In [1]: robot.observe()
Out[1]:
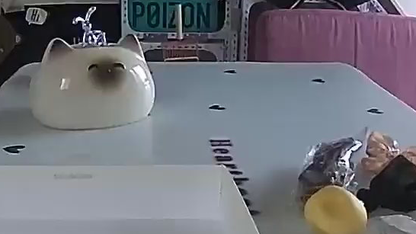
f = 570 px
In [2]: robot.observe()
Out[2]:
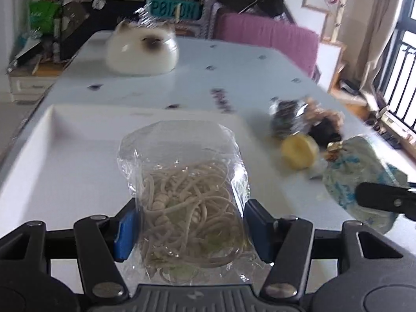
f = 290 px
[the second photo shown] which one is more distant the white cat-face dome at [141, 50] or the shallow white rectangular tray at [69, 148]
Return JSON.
{"estimate": "white cat-face dome"}
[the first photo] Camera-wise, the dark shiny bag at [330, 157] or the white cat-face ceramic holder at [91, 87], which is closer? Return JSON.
{"estimate": "dark shiny bag"}
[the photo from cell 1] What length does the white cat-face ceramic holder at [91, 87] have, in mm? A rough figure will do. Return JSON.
{"estimate_mm": 173}
